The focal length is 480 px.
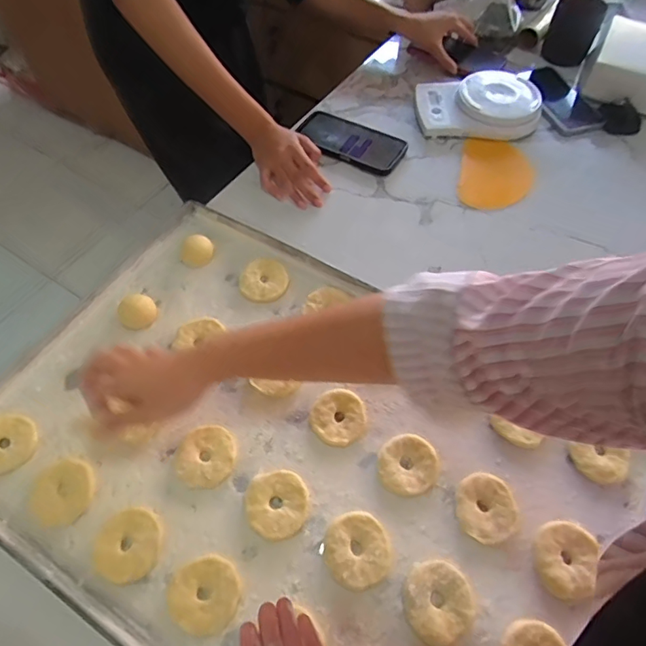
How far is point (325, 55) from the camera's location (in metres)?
1.067

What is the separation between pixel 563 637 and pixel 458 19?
2.838 ft

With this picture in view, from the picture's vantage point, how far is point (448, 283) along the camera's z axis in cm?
37.3

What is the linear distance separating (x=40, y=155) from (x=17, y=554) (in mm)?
1941

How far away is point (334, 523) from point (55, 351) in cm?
35.6

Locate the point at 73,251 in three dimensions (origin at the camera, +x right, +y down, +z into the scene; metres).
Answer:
(-0.905, -0.264, 1.725)

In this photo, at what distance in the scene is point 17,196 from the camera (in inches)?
70.26

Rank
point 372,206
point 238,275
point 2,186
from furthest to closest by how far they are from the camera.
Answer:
1. point 2,186
2. point 372,206
3. point 238,275

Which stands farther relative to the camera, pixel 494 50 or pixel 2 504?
pixel 494 50

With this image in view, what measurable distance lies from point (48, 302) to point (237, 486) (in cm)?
130.7

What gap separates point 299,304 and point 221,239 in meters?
0.150

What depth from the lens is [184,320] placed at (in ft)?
1.858

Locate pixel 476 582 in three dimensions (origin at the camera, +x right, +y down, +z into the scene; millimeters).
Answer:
(133, 222, 428)

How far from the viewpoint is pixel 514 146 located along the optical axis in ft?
2.324

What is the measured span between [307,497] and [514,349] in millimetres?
256

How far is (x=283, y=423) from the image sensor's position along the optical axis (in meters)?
0.502

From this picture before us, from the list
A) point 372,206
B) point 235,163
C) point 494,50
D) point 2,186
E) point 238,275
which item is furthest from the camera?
point 2,186

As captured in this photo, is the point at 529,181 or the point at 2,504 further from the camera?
the point at 529,181

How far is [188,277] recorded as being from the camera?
0.595 meters

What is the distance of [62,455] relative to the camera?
1.589 feet

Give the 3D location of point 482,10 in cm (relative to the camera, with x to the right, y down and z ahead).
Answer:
(29.8, -58.6, 85.7)

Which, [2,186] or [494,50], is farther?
[2,186]

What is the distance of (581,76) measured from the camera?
2.574 feet
